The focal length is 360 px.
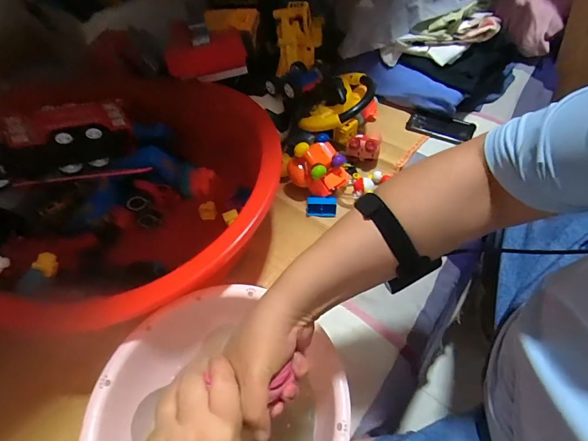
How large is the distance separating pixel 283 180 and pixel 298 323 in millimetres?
466

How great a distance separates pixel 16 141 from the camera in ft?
1.953

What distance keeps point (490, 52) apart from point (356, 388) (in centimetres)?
79.9

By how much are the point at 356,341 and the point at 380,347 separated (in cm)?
4.2

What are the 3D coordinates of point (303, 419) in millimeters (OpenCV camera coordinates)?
(14, 267, 499)

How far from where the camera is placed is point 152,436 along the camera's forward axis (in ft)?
1.028

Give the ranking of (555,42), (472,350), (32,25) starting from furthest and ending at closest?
(472,350), (32,25), (555,42)

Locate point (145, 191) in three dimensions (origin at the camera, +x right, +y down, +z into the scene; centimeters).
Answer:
(-29.5, -5.9, 71.4)

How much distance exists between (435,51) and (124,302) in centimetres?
79.6

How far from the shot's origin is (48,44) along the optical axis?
960mm

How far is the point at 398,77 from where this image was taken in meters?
0.831

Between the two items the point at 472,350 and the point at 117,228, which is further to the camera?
the point at 472,350

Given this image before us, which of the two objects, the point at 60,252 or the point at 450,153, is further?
the point at 60,252

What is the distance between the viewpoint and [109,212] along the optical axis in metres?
0.728

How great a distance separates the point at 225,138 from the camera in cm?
73.3

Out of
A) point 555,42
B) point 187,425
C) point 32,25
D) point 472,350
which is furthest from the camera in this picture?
point 472,350

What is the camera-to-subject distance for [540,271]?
21.04 inches

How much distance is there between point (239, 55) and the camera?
783 mm

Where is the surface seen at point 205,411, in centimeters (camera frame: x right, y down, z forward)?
(-7.5, 16.1, 31.7)

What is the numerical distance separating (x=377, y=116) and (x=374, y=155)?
153 millimetres

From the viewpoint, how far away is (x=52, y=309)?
47.5cm

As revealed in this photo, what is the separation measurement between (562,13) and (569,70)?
0.490 ft

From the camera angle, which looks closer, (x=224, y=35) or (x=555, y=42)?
(x=224, y=35)
